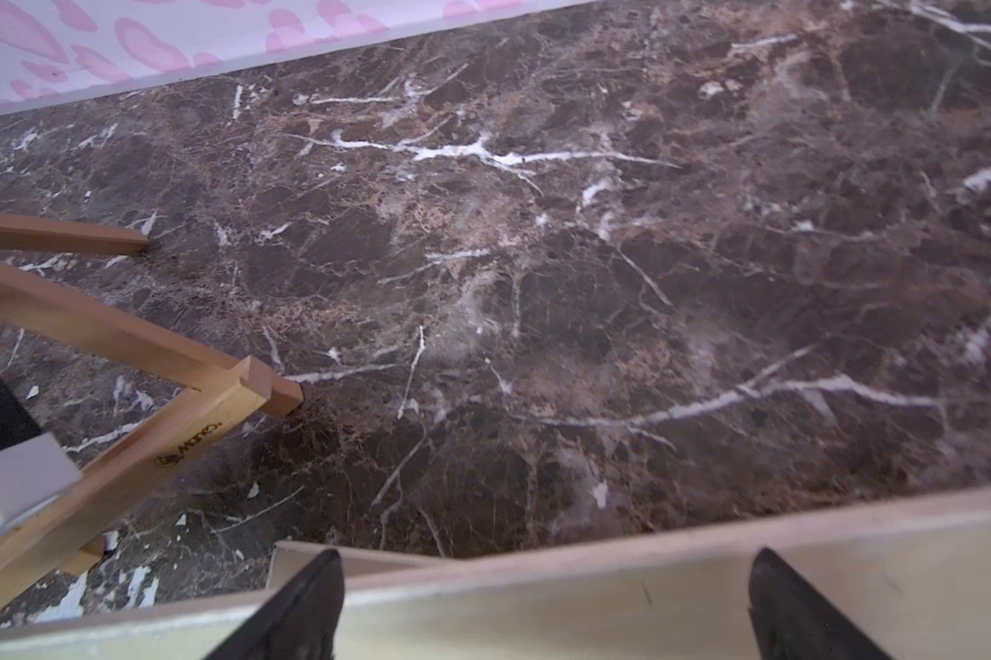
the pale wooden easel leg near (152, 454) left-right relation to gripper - Left
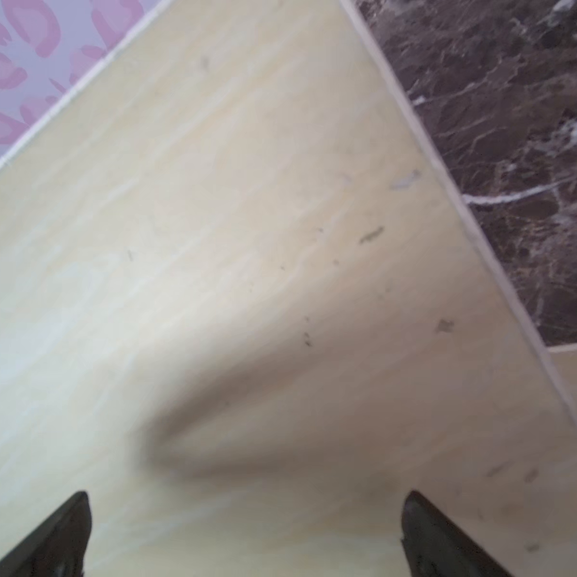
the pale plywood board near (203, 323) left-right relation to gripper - Left
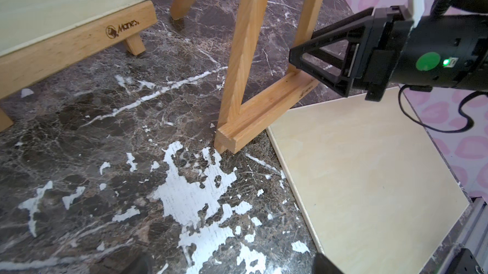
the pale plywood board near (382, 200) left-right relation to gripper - Right
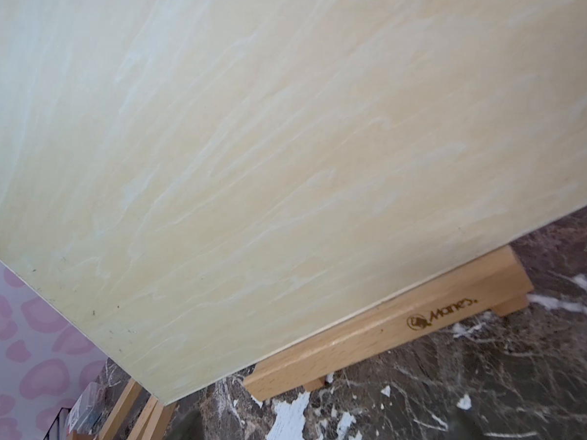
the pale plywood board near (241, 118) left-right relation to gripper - Left
